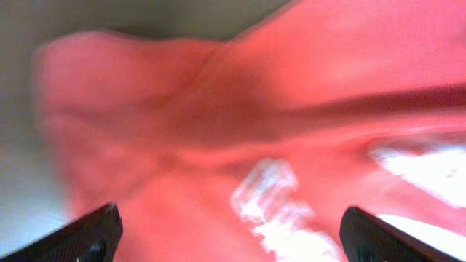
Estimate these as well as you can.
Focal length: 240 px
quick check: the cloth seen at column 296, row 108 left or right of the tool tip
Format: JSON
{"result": "right"}
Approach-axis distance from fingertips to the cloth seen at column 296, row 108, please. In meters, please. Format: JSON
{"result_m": 0.088}
